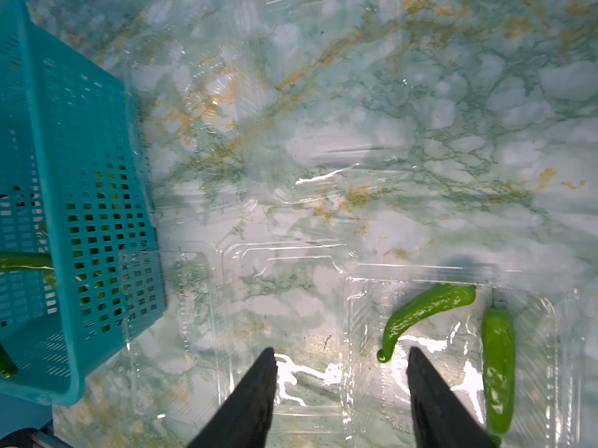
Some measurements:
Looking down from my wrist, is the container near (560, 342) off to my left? Nope
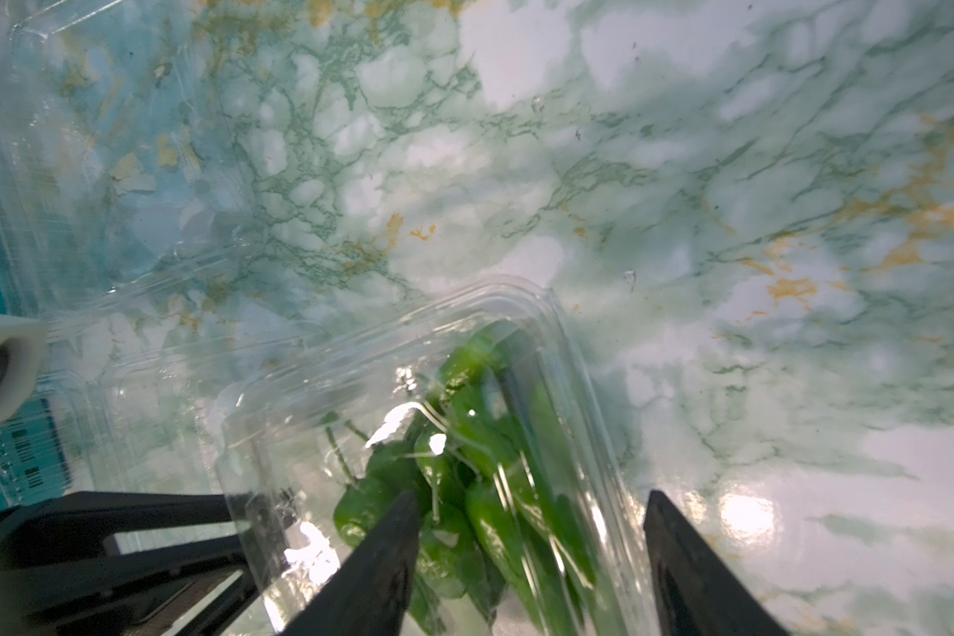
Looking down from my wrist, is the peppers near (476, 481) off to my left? Yep
